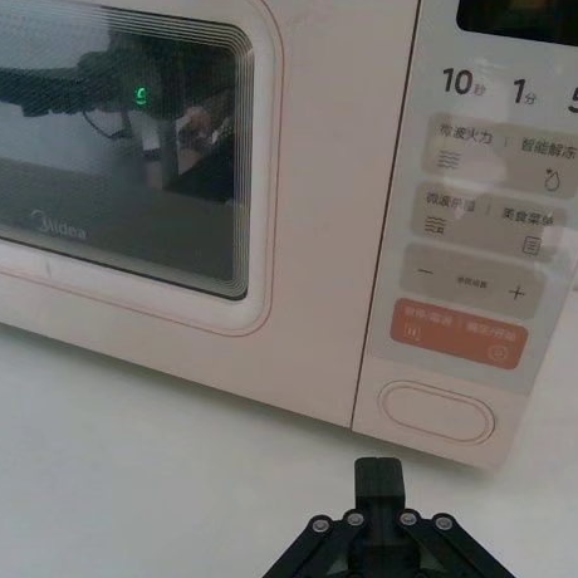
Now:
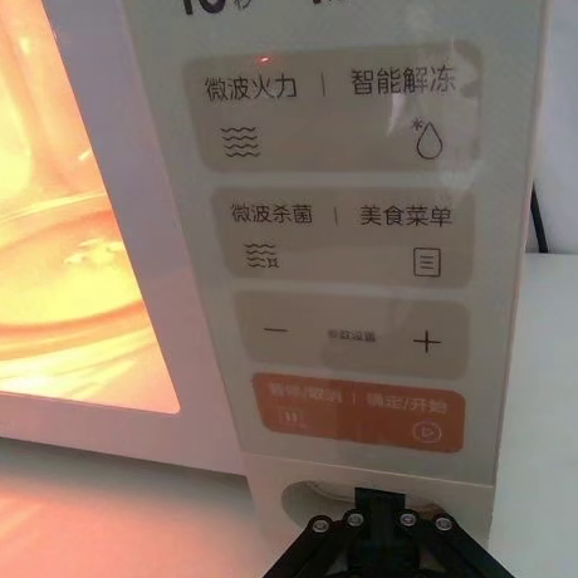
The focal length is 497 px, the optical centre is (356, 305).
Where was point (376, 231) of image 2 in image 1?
[508, 223]
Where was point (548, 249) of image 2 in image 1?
hidden
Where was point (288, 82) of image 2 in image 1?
[487, 135]
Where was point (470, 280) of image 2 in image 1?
[552, 260]
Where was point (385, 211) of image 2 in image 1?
[517, 213]
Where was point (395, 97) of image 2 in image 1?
[542, 156]
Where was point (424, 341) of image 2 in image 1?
[515, 292]
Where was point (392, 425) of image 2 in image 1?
[477, 345]
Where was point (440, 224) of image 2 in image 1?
[545, 225]
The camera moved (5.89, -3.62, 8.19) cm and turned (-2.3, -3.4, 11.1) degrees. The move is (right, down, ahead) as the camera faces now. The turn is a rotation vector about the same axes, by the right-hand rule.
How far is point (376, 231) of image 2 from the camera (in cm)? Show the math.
Same point in image 1: (508, 223)
Lens distortion: small
With the camera's turn undone = (508, 223) rotated by (2.3, 3.4, -11.1) degrees = (521, 169)
Disparity in x = 521 - 376 = 145 px
Pixels from centre = 521 - 356 = 165 px
Depth = (focal length * move right - pixels from centre * move ahead) / disparity = (497 * 5.89 - 165 * 8.19) / 145 = (2927.33 - 1351.35) / 145 = 1575.98 / 145 = 10.9 cm
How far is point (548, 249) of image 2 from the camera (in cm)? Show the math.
Same point in image 1: hidden, so can't triangulate
Depth by eye ~ 42.0 cm
